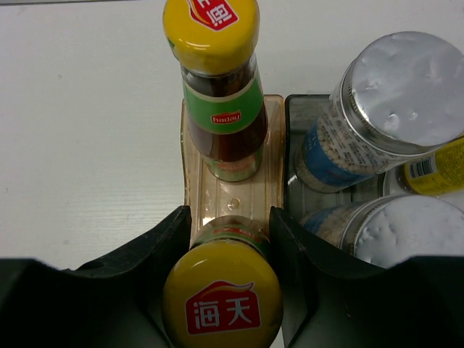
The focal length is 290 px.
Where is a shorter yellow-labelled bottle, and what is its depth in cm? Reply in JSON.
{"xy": [436, 174], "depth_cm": 21.4}
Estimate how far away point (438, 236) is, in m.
0.112
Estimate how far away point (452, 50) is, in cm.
12.8
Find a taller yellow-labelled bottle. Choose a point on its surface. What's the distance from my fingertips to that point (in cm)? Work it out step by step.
Where the fingertips would meet: pixel (229, 212), depth: about 14.9 cm
Taller yellow-labelled bottle: pixel (212, 34), depth: about 8.7 cm
Forward = object depth - fingertip depth = 8.7 - 14.9 = -6.2 cm
Right of the fingertips: about -0.5 cm
Down from the fingertips: about -6.3 cm
Total distance = sqrt(forward^2 + right^2 + down^2) = sqrt((-6.2)^2 + (-0.5)^2 + (-6.3)^2) = 8.9 cm
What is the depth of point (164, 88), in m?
0.298
